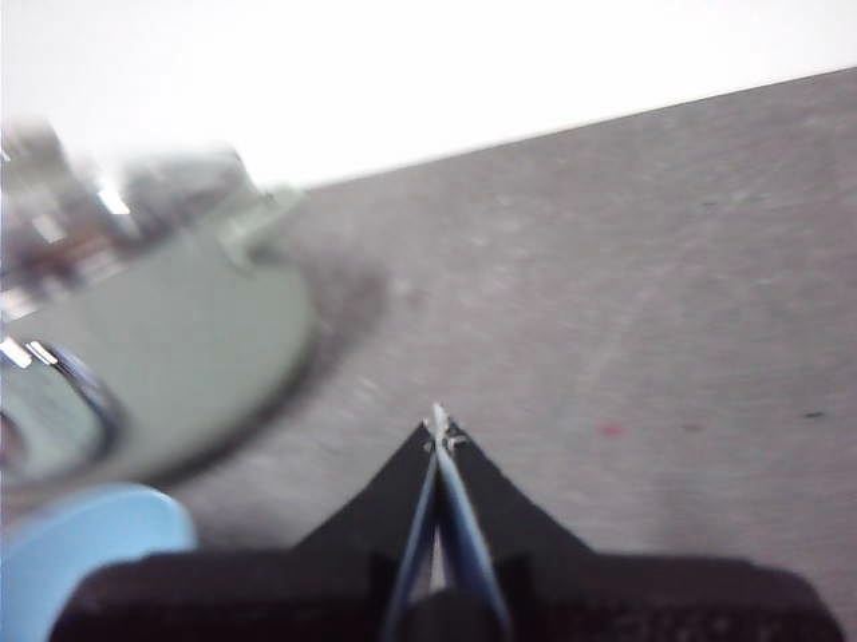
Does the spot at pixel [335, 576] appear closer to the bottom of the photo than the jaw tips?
yes
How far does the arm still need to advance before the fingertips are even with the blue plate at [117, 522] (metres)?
0.115
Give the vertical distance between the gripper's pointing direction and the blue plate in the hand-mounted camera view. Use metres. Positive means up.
-0.119
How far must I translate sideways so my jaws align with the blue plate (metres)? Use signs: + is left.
0.150
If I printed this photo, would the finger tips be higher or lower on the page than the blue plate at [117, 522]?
higher
